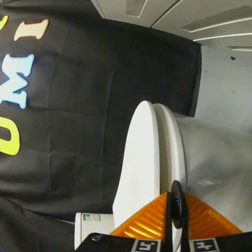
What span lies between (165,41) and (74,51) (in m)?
0.609

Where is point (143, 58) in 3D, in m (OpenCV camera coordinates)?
(0.089, -0.493, 1.026)

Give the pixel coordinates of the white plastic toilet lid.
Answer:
[139,162]

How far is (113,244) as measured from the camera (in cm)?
7.1

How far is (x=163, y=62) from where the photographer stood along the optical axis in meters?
1.048

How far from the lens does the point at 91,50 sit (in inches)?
38.69

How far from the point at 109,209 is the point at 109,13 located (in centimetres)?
131.4

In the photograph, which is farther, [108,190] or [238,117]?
[108,190]

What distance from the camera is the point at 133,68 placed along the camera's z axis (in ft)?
3.384

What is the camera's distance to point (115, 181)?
114.3cm

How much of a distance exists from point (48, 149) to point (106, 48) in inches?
32.35

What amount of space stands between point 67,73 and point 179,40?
797 millimetres

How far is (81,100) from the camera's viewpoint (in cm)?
103.7

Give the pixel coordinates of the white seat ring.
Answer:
[170, 146]

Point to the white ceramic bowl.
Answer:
[243, 177]

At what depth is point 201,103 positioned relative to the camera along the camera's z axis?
0.951m

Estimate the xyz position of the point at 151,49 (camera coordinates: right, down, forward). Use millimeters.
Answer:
(132, -571, 1020)

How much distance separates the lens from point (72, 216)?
1.139 meters

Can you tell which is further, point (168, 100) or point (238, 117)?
point (168, 100)

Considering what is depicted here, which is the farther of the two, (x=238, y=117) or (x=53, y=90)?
(x=53, y=90)
